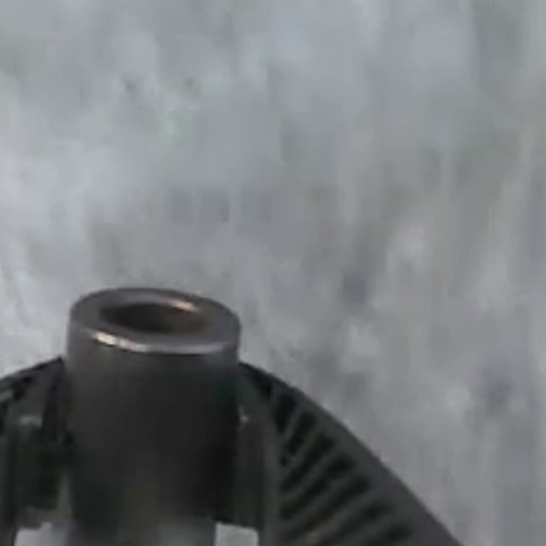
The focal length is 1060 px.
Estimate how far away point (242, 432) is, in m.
0.118
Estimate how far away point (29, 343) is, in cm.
13.8
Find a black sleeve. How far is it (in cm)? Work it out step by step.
Position in the image: (144, 472)
Edges: (65, 464), (241, 469)
Apparent size = sqrt((241 - 65)^2 + (469 - 464)^2) = 176 px
Actual size: about 2.0 cm
Depth = focal length * actual size / apparent size = 1060 * 2.0 / 176 = 12.0 cm
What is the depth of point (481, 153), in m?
0.141
